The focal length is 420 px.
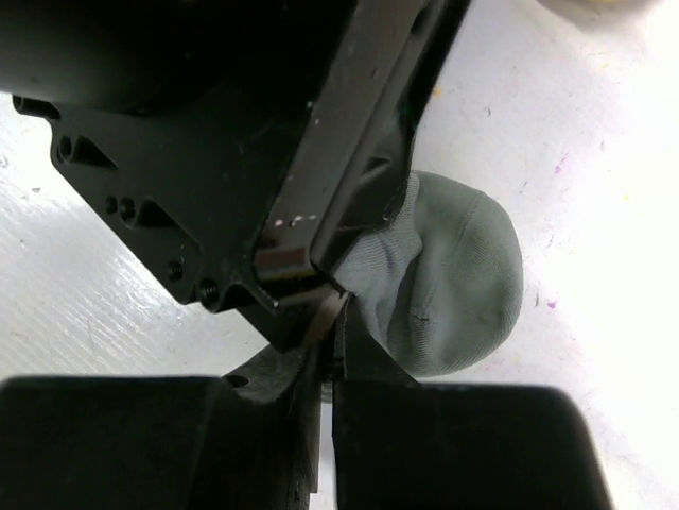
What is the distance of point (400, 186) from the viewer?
12.4cm

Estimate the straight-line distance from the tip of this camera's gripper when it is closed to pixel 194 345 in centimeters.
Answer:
5.8

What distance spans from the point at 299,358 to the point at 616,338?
150mm

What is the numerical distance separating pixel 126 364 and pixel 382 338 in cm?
9.9

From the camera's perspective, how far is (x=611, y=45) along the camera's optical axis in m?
0.164

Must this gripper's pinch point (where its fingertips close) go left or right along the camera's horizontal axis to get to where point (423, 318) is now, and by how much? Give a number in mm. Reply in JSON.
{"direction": "right", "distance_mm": 31}

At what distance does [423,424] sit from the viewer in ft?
0.104

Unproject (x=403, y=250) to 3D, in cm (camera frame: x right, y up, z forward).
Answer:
(1.8, 0.1, 13.8)

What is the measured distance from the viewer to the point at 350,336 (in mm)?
102

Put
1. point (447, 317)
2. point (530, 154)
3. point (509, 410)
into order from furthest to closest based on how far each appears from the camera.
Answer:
point (530, 154) > point (447, 317) > point (509, 410)

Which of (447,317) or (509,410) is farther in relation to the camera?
(447,317)

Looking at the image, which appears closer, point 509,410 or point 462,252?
point 509,410

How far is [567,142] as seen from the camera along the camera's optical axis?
165 mm

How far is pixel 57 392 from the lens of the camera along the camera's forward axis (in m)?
0.033

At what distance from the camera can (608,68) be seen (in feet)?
0.540

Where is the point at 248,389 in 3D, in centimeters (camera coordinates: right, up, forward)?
(-1.7, -2.3, 6.9)

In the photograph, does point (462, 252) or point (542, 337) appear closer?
point (462, 252)

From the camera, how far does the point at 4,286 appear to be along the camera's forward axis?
0.153 meters

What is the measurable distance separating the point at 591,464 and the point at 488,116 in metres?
0.153

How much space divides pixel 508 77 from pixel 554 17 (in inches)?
1.16

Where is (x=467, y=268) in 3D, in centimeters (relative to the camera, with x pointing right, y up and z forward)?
(4.1, -0.5, 14.3)

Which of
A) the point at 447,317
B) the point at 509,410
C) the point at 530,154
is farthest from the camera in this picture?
the point at 530,154

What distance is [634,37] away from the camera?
16.4 centimetres

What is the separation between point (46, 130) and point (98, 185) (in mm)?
95

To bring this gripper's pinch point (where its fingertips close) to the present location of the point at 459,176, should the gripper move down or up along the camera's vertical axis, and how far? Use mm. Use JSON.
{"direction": "up", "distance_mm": 48}

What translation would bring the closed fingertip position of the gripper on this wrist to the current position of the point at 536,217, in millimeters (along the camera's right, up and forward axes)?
(81, 33, 17)

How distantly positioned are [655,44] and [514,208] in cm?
8.7
